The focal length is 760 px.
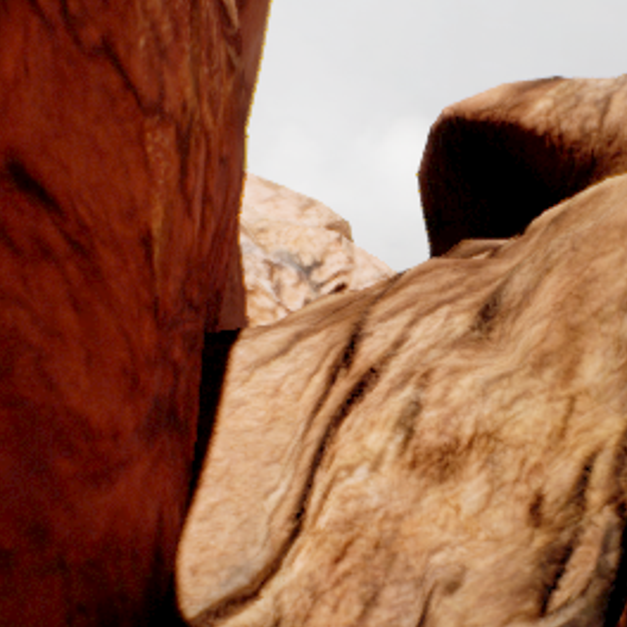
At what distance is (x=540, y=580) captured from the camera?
14.1ft

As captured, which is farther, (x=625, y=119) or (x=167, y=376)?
(x=625, y=119)

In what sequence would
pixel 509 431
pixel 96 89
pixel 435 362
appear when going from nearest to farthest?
pixel 96 89 → pixel 509 431 → pixel 435 362

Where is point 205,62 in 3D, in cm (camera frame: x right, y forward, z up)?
(-68, 558, 170)

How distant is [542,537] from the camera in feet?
15.0

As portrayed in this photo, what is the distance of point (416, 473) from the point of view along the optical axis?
519 centimetres

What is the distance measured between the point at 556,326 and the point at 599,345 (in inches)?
14.2

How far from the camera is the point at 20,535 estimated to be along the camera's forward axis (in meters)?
3.82

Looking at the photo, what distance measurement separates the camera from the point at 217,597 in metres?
5.29

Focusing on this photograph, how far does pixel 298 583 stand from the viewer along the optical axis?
5117 millimetres

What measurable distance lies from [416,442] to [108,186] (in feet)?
8.37

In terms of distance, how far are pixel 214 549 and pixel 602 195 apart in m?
4.35

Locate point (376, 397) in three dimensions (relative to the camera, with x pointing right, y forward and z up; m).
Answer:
(0.50, 5.63, -0.64)

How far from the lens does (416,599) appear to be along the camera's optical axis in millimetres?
4771

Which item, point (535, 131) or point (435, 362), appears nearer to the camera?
point (435, 362)

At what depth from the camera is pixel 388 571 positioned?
4920 millimetres

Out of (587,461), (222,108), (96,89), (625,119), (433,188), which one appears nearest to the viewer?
(96,89)

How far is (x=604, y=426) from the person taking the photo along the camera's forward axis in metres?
4.73

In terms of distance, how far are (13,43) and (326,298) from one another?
4.76 metres

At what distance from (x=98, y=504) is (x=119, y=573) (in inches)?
26.6

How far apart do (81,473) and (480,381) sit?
8.69ft

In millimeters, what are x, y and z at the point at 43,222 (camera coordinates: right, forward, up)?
(-1216, 3891, 410)

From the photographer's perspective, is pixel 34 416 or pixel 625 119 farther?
pixel 625 119
